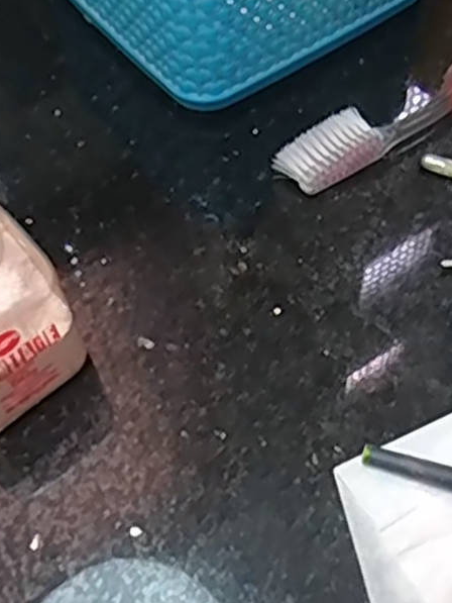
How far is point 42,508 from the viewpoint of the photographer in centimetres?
20.1

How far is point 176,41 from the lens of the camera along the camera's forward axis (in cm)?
24.4

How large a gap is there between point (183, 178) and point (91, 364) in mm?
74

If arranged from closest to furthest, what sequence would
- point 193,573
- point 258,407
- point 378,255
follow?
point 193,573
point 258,407
point 378,255

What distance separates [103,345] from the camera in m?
0.22

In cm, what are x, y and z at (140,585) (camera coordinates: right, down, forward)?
(-2.0, 6.8, 19.0)

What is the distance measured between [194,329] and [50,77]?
12.5 cm

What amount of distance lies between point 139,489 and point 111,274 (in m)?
0.07

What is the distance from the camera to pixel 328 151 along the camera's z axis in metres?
0.25

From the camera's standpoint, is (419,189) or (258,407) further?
(419,189)

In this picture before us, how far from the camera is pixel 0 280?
0.20 meters

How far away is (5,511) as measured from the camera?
20.1 cm

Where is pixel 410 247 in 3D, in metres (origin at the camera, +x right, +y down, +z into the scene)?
(0.059, -0.017, 0.235)

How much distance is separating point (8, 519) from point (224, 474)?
0.182ft

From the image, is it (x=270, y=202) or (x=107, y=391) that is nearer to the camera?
(x=107, y=391)

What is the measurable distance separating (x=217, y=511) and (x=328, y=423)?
38 millimetres

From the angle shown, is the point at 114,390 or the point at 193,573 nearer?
the point at 193,573

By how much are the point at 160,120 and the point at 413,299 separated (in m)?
0.11

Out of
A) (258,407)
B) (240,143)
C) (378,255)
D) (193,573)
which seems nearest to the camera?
(193,573)

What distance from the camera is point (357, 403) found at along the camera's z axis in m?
0.21

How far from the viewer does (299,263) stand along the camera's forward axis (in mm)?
235

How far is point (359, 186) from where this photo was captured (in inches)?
9.82

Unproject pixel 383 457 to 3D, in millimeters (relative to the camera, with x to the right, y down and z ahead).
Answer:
(41, 40, 195)
